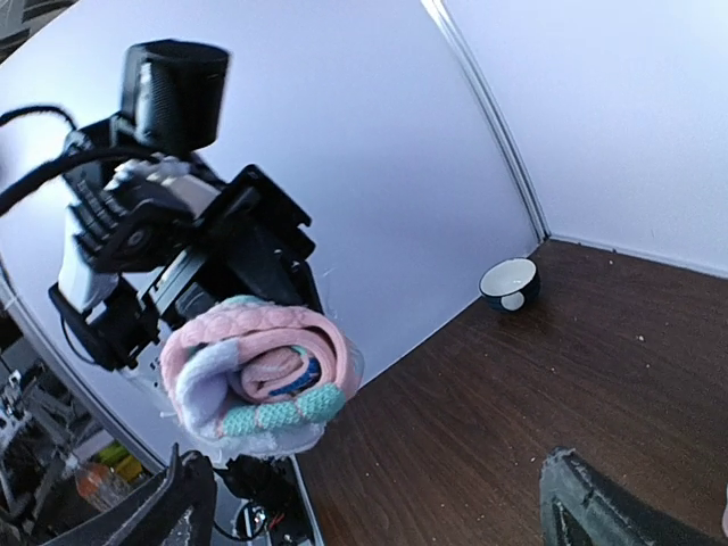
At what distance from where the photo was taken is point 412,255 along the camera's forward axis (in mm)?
775

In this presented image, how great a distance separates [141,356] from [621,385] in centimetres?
60.6

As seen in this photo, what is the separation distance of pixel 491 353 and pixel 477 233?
0.983ft

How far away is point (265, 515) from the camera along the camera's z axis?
52.4 centimetres

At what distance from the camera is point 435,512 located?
1.365 ft

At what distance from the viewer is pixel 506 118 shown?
761mm

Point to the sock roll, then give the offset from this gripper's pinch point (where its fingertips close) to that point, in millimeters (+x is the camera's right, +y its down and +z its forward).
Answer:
(256, 377), offset (-39, -19, 30)

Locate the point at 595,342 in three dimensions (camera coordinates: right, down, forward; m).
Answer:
(0.339, 0.109, 0.505)

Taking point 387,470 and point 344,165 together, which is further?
point 344,165

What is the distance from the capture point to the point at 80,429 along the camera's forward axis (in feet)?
3.056

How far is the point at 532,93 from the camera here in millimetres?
647

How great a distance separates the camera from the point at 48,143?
494mm

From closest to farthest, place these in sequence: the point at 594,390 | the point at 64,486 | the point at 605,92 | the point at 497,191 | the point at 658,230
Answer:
the point at 594,390, the point at 605,92, the point at 658,230, the point at 497,191, the point at 64,486

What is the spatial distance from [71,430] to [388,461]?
1128 millimetres

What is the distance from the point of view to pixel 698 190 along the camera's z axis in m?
0.434

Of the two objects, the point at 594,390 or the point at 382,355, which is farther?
the point at 382,355

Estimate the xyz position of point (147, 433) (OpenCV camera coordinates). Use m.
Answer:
(-0.454, 0.334, 0.649)

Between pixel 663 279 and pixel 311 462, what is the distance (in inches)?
26.62
